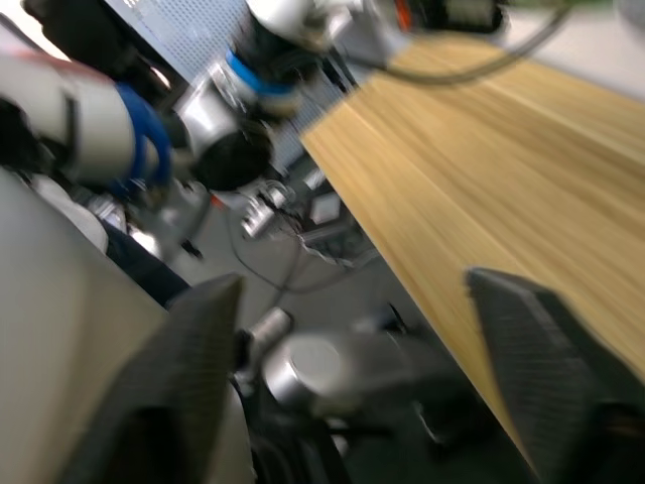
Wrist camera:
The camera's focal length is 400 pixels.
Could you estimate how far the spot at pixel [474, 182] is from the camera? 16.9 in
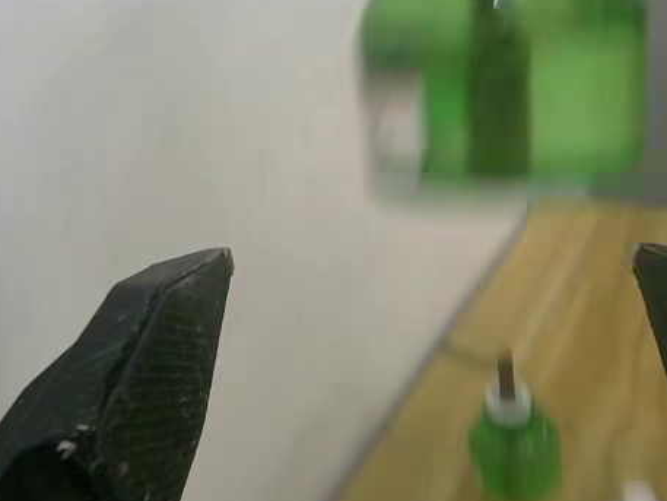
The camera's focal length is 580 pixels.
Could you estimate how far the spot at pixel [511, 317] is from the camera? 16.2 in
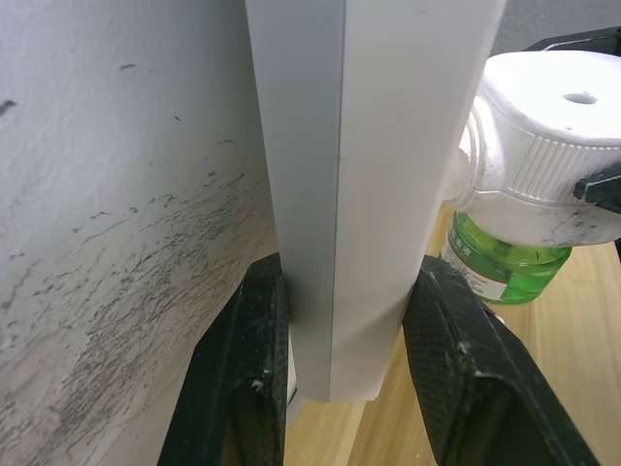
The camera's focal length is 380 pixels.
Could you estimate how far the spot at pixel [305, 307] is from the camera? 3.3 in
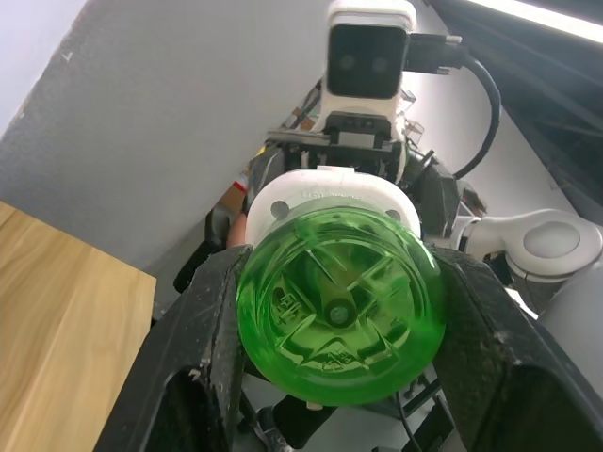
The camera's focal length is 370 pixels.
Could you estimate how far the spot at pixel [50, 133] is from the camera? 26.1 in
